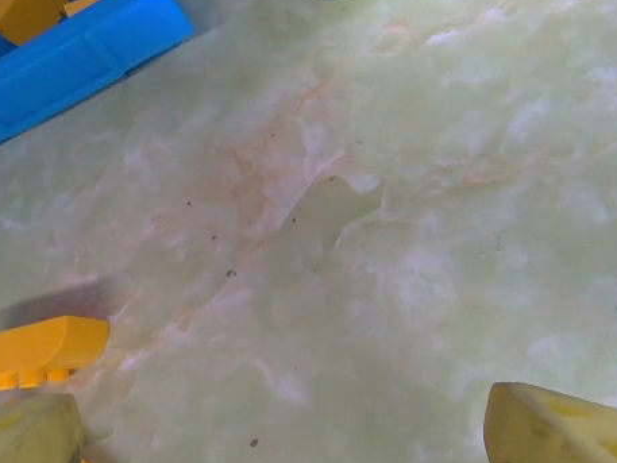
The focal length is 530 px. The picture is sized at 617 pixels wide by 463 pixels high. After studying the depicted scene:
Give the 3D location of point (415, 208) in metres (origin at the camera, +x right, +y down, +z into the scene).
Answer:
(0.044, -0.010, 0.225)

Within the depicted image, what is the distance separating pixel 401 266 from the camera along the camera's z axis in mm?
221

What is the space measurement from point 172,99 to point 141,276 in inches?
3.66

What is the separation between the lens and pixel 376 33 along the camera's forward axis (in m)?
0.249

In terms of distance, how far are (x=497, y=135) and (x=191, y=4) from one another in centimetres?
17.6

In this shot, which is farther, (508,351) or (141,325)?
(141,325)

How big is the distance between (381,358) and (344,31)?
0.153 m

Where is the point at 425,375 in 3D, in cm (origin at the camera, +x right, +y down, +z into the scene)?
(4.5, 5.6, 20.9)

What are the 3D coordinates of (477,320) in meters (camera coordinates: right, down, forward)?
(0.065, 0.034, 0.209)

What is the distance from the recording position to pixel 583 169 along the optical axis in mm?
213

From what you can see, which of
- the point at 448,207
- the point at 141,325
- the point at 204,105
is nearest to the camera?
the point at 448,207

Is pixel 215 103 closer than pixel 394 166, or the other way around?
pixel 394 166

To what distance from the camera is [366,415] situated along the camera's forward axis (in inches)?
8.28

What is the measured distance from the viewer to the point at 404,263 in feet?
0.724

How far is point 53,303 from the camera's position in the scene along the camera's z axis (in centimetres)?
25.6

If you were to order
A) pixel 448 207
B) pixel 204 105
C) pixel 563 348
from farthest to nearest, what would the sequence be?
pixel 204 105 > pixel 448 207 > pixel 563 348

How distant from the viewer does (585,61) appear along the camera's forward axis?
0.731 feet

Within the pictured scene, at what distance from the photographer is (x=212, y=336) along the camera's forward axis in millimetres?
232

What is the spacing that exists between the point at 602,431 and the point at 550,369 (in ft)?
0.443

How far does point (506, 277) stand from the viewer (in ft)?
0.690

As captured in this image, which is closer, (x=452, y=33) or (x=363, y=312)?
(x=363, y=312)

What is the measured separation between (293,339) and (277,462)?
0.159 ft

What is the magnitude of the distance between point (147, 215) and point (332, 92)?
0.108 metres
